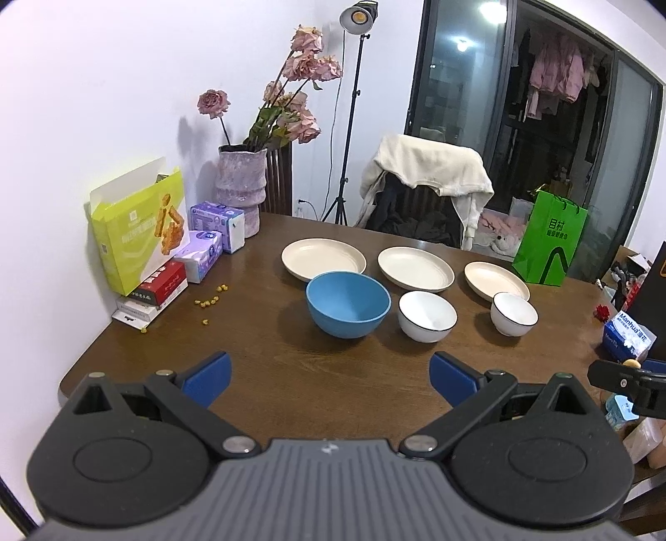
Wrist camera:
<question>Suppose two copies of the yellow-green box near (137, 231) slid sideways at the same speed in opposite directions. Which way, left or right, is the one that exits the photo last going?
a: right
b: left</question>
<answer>a</answer>
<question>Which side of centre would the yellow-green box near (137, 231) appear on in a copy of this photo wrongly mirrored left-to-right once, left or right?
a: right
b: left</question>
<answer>a</answer>
